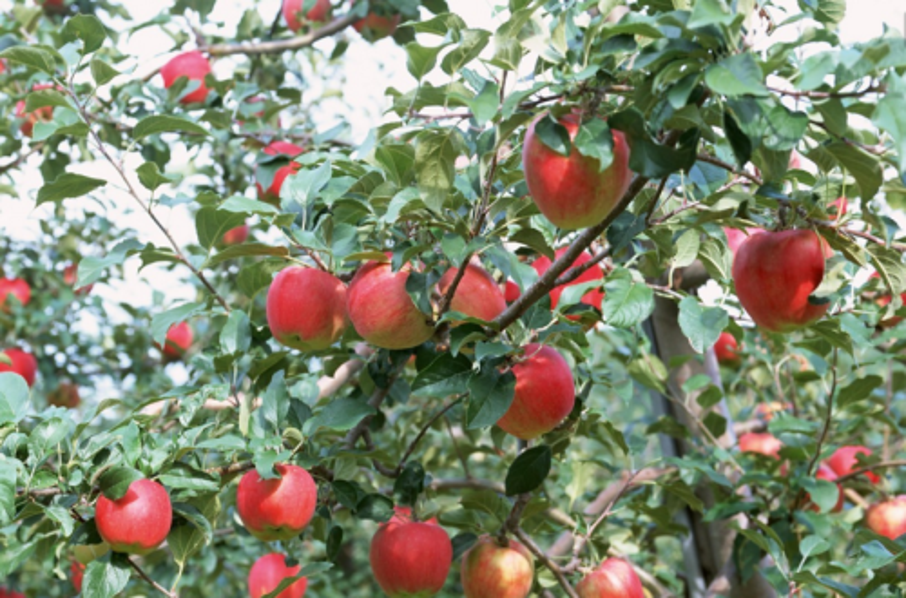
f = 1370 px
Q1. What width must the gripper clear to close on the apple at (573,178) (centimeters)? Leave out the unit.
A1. 8.2

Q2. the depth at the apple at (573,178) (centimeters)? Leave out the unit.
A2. 104.7

